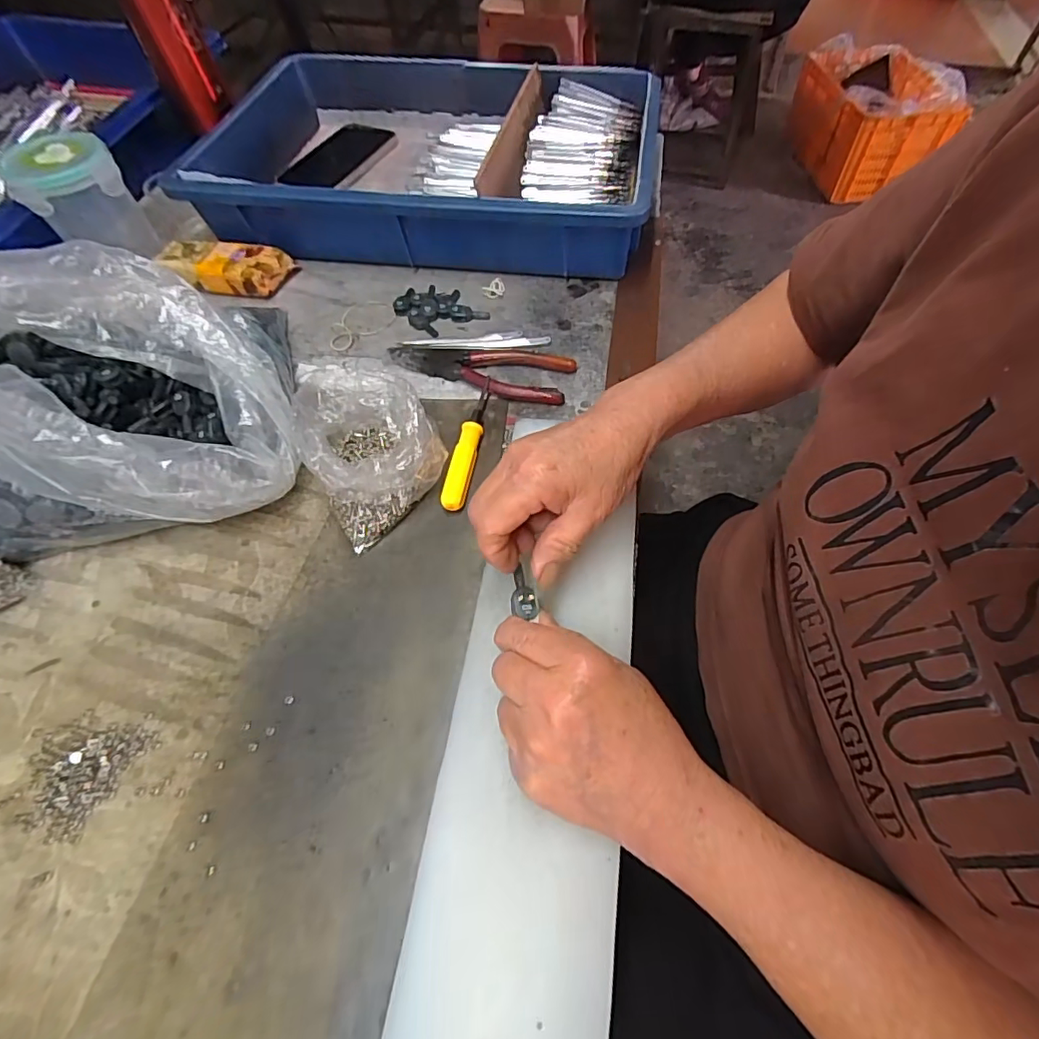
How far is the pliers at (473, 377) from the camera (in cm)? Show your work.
Edge pixels: (390, 352), (576, 371)
Physical size across the view ≈ 15.3 cm
Size in pixels = √((576 - 390)² + (371 - 352)²) = 187 px
Focal length ≈ 530 px
Depth = focal length × physical size / size in pixels = 530 × 15.3 / 187 = 43.4 cm
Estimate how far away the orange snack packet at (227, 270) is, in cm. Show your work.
Edge pixels: (157, 258), (296, 272)
Physical size across the view ≈ 13.1 cm
Size in pixels = √((296 - 157)² + (272 - 258)²) = 140 px
Depth = focal length × physical size / size in pixels = 530 × 13.1 / 140 = 49.6 cm
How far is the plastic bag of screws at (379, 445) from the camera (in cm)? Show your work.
Edge pixels: (301, 365), (393, 528)
Physical size across the view ≈ 12.9 cm
Size in pixels = √((393 - 301)² + (528 - 365)²) = 187 px
Depth = focal length × physical size / size in pixels = 530 × 12.9 / 187 = 36.6 cm
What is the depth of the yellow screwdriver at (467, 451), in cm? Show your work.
Edge pixels: (483, 389), (451, 513)
Physical size across the view ≈ 9.4 cm
Size in pixels = √((483 - 451)² + (513 - 389)²) = 128 px
Depth = focal length × physical size / size in pixels = 530 × 9.4 / 128 = 38.9 cm
